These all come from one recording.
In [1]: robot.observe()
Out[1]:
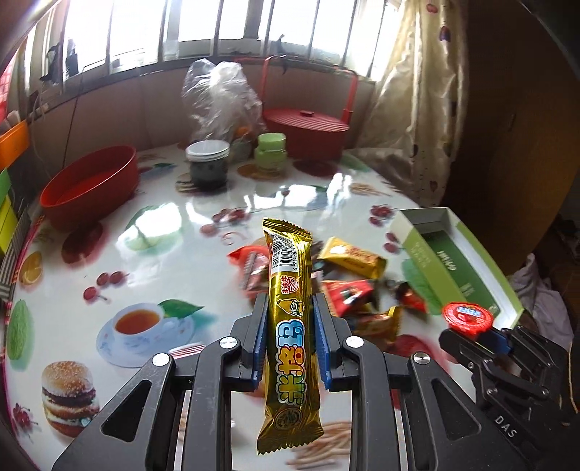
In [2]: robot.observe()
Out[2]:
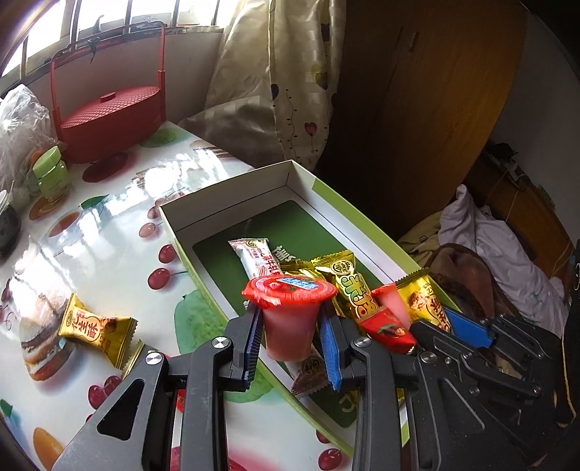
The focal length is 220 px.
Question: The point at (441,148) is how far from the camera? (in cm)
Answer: 59.7cm

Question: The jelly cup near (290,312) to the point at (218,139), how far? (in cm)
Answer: 54.6cm

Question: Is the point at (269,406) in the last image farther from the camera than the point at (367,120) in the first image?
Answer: No

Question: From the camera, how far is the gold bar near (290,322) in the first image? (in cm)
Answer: 9.7cm

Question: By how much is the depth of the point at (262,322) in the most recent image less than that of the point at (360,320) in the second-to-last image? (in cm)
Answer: 8.0cm

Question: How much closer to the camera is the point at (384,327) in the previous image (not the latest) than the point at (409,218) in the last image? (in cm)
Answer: 64.7cm

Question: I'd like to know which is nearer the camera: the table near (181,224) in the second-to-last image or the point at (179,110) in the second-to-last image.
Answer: The table near (181,224) in the second-to-last image

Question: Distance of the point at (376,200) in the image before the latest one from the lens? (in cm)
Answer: 37.8cm

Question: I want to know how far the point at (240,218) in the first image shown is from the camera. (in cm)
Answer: 29.4cm

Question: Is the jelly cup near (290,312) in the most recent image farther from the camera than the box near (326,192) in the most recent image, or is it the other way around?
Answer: The box

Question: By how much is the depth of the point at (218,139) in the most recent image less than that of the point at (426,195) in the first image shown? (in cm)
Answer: 13.6cm

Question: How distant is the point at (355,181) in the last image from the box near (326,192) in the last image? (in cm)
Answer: 74.2cm

